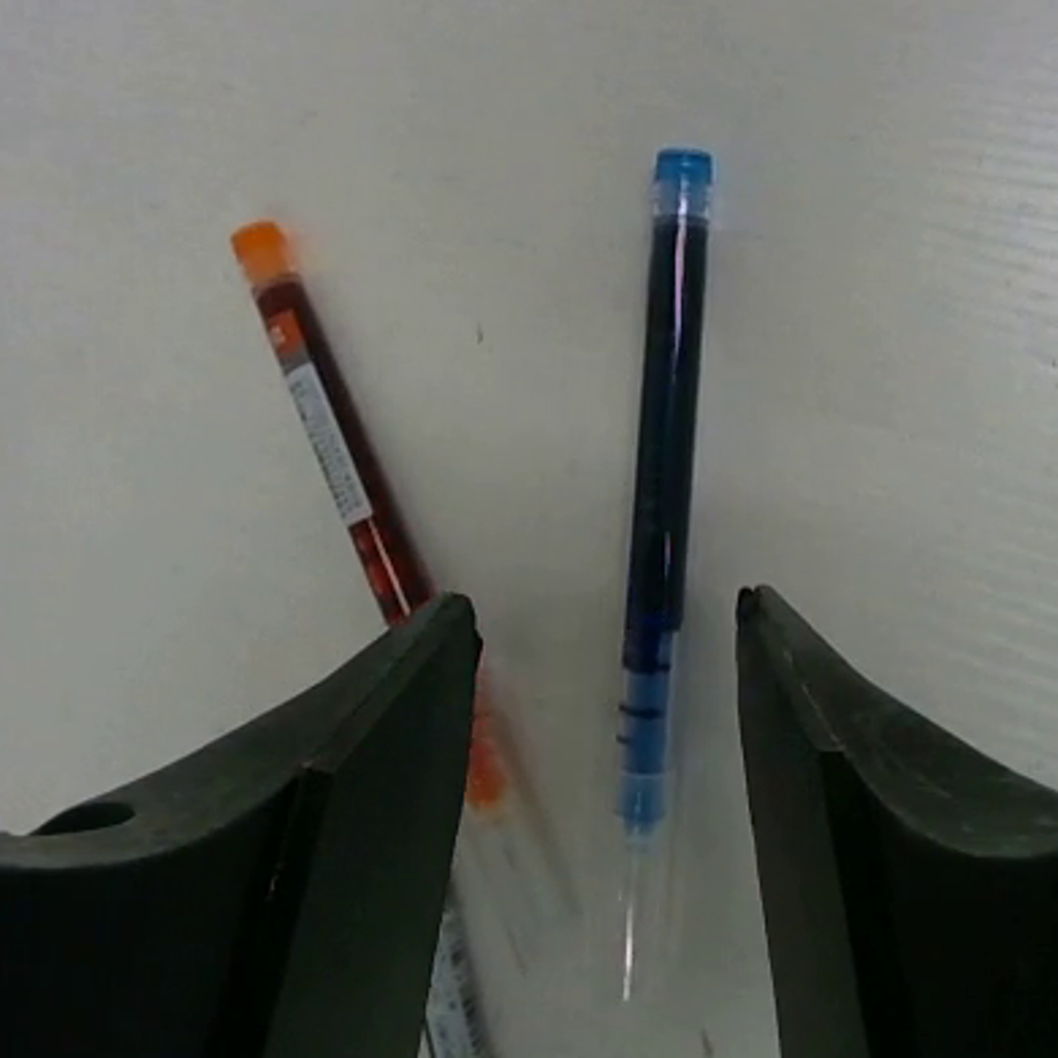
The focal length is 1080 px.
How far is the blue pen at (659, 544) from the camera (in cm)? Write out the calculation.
Physical size ≈ 14.4 cm
Endpoints: (632, 997), (683, 149)
Size in the image = √((683 - 632)² + (997 - 149)²) = 850 px
Distance = focal length · physical size / size in the image = 1080 · 14.4 / 850 = 18.3 cm
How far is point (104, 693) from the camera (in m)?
0.212
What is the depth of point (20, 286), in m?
0.215
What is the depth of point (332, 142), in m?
0.196
